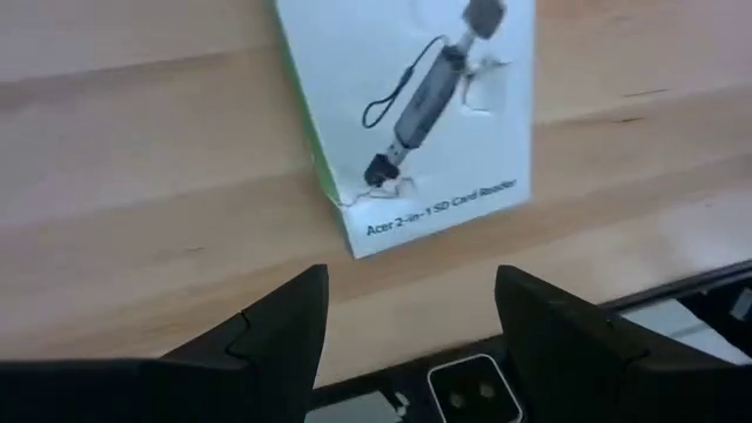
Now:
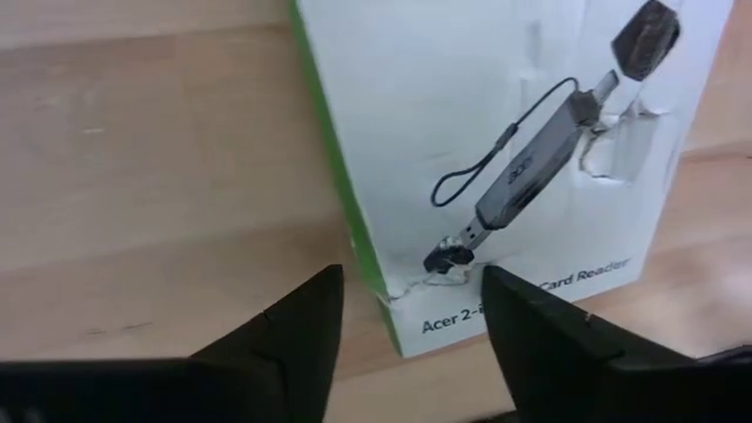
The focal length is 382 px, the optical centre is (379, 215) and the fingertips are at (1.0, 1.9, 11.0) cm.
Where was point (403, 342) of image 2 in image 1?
[353, 243]
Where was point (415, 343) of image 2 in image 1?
[363, 245]
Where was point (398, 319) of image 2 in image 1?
[349, 222]
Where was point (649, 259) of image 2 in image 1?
[532, 182]
